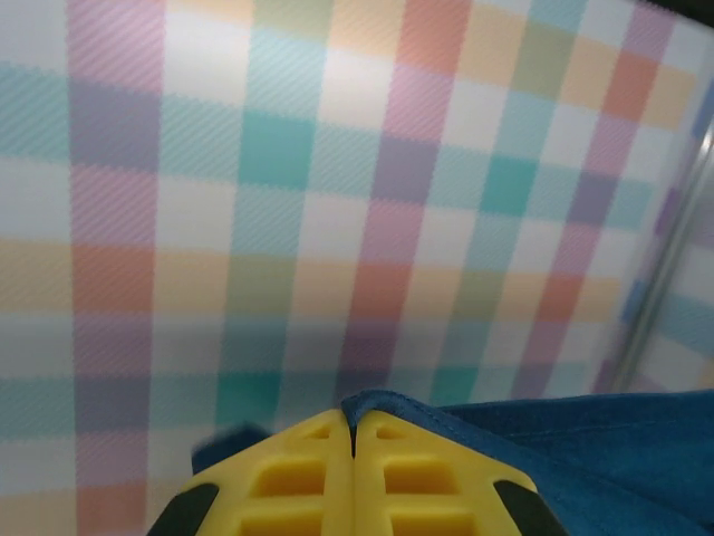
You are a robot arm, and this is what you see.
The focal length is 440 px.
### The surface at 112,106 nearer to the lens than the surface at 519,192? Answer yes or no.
Yes.

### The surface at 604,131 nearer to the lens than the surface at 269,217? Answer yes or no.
No.

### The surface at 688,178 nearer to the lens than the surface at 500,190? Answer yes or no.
No.

